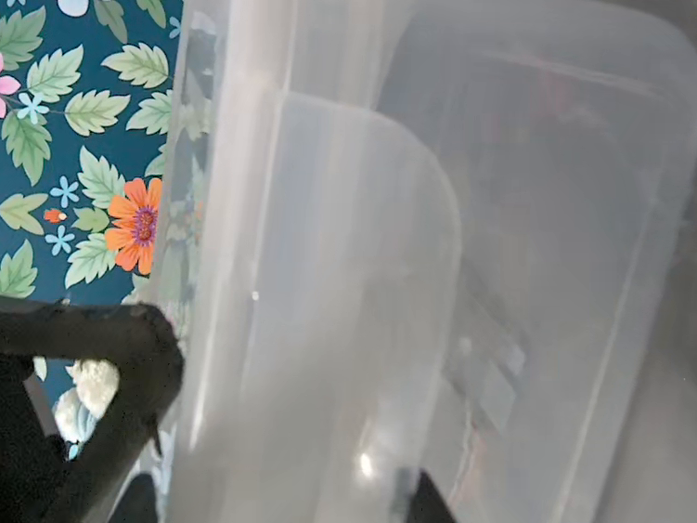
| closer one (pixel x=55, y=52, pixel x=532, y=420) | Pixel x=532, y=420. |
| sensor-to-pixel x=590, y=468 distance | 13.0 centimetres. |
| d(pixel x=532, y=420, pixel x=16, y=228) | 65.5 centimetres. |
| depth at pixel x=143, y=504 | 9.0 centimetres. |
| camera-to-pixel x=671, y=350 distance | 11.4 centimetres. |
| pixel x=16, y=228 depth (from camera) | 65.2 centimetres. |
| measured depth of pixel x=542, y=446 | 14.2 centimetres. |
| estimated 3D distance, pixel x=590, y=468 to pixel x=55, y=52 | 65.4 centimetres. |
